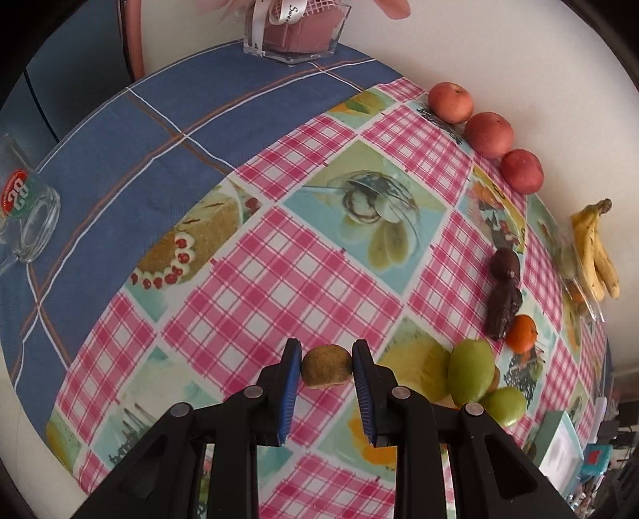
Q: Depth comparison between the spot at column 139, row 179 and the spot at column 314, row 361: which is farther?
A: spot at column 139, row 179
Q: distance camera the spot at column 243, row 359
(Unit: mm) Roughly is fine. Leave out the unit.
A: 141
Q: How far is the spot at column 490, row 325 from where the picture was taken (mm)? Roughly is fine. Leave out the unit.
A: 182
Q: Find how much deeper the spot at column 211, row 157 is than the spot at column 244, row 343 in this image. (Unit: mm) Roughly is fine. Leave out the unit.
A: 32
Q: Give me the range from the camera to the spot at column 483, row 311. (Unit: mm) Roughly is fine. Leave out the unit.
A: 196
